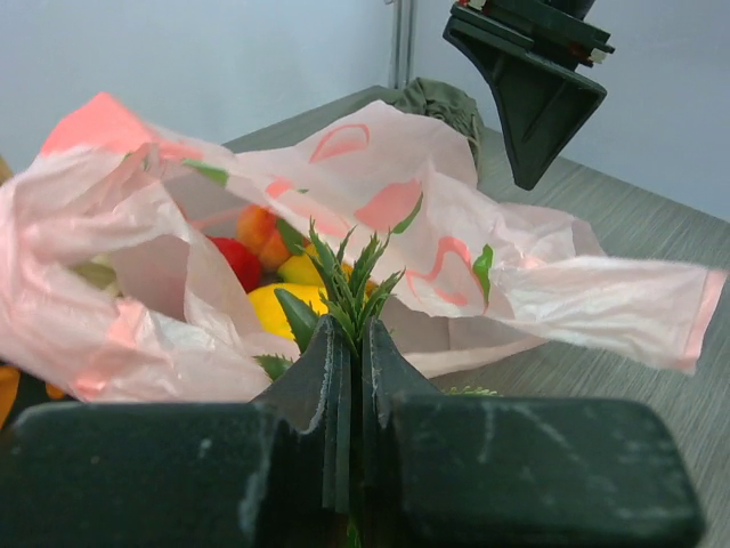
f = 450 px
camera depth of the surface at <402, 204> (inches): 14.8
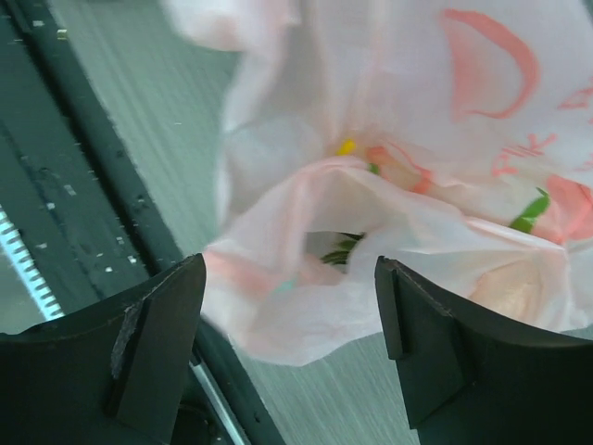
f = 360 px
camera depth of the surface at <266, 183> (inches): 8.7
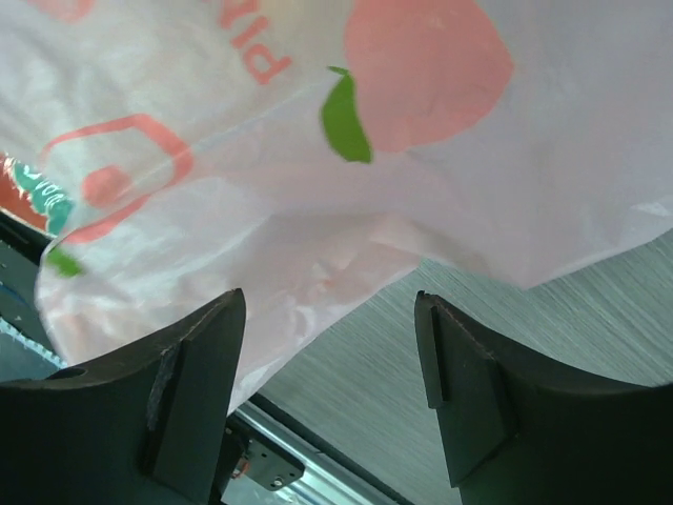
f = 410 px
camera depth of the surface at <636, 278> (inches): 10.5
